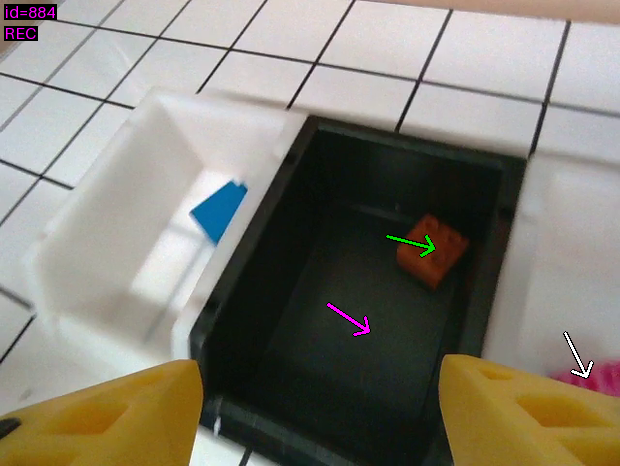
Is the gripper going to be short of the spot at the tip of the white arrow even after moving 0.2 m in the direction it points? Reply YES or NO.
NO

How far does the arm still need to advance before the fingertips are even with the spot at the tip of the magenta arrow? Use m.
0.118 m

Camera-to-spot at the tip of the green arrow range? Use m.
0.231 m

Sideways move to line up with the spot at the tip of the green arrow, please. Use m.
0.072 m to the right

